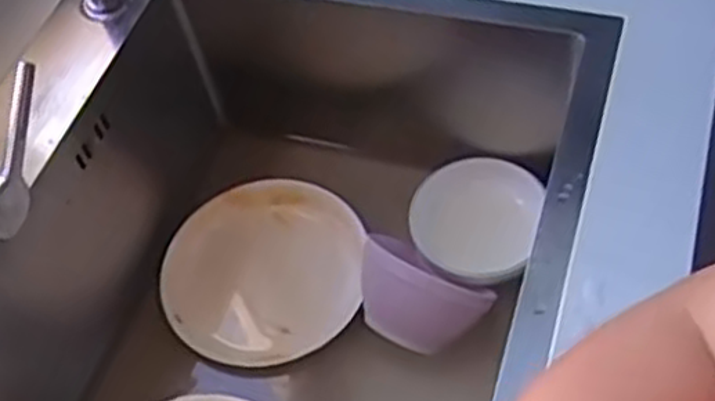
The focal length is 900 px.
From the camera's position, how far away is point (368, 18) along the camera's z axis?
730mm

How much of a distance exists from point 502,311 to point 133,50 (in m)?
0.409

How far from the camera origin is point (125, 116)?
893mm

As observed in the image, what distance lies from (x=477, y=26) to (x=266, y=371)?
0.329 m

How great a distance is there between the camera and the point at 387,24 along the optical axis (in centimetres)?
72.8

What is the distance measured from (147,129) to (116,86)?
0.178 ft

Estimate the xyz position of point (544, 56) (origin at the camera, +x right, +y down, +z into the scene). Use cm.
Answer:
(14.6, -11.3, 70.2)

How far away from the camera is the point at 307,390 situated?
0.744 meters

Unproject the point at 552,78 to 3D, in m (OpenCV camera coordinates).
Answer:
(0.157, -0.098, 0.719)

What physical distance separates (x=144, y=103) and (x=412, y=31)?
0.972 ft

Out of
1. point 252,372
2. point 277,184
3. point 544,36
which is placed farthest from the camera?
point 277,184

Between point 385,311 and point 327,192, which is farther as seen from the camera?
point 327,192

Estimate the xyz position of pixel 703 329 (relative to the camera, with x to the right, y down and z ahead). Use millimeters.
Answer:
(125, 47, 322)

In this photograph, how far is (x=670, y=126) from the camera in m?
1.414

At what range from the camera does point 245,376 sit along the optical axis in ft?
2.491

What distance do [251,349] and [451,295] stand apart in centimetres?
18.1

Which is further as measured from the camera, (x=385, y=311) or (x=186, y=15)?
(x=186, y=15)

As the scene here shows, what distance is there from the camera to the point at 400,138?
33.46 inches

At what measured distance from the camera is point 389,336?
72.7 cm

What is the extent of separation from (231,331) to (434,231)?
191mm

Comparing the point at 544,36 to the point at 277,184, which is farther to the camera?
the point at 277,184

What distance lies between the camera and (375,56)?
2.531ft

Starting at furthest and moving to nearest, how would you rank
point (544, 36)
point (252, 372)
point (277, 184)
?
point (277, 184)
point (252, 372)
point (544, 36)
